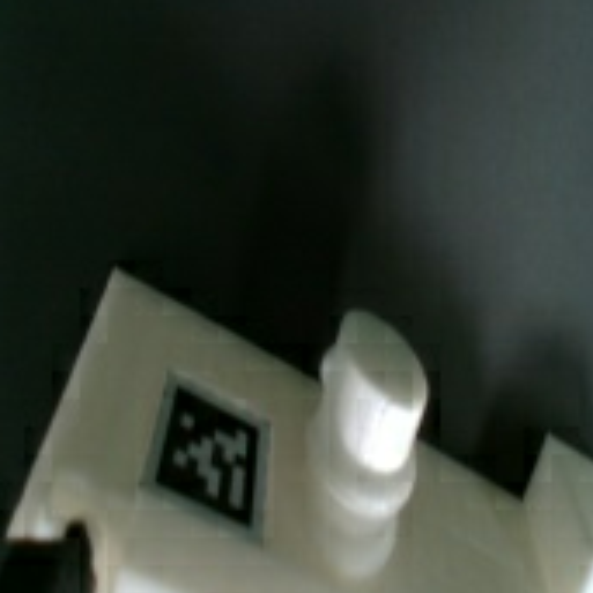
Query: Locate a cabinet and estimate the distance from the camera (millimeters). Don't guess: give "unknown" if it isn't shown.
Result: unknown
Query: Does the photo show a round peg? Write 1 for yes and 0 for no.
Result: 1
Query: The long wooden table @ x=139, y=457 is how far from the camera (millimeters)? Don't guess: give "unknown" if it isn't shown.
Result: unknown
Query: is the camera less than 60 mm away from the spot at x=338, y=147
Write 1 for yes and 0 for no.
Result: 0
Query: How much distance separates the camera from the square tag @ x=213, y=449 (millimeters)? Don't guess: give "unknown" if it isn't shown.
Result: Roughly 120 mm from the viewpoint.
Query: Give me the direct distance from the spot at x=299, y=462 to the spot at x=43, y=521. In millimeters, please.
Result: They're about 53 mm apart.
